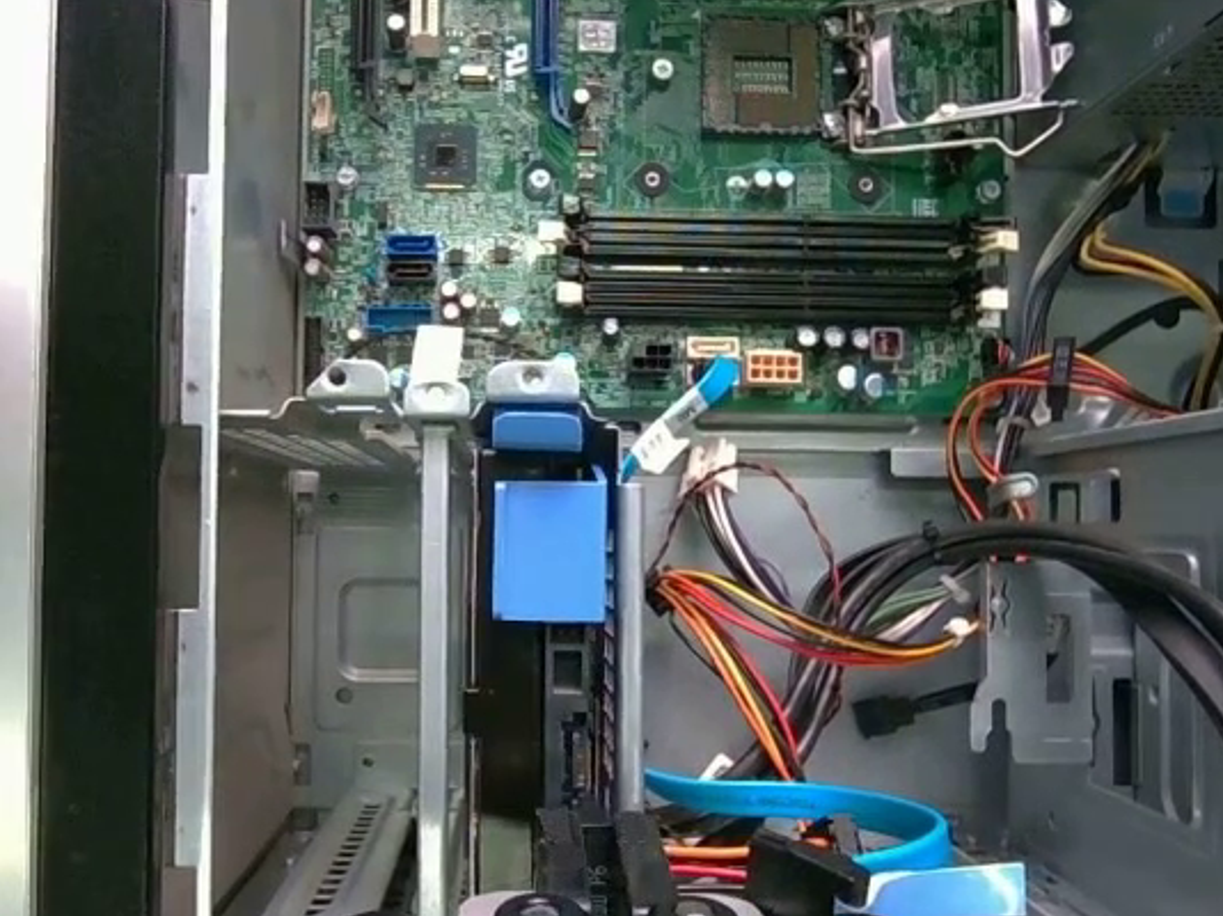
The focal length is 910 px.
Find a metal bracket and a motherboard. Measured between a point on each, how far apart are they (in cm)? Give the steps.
Metal bracket: pixel (873, 120), depth ≈ 31.1 cm
Motherboard: pixel (573, 159), depth ≈ 31.4 cm
Offset across the image ≈ 10.4 cm
Depth offset = 31.4 - 31.1 = 0.3 cm
Total distance = √(offset across the image² + depth offset²) = √(10.4² + 0.3²) = 10.4 cm
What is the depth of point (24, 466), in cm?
32.4
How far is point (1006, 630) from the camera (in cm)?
27.0
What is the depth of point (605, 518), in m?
0.170
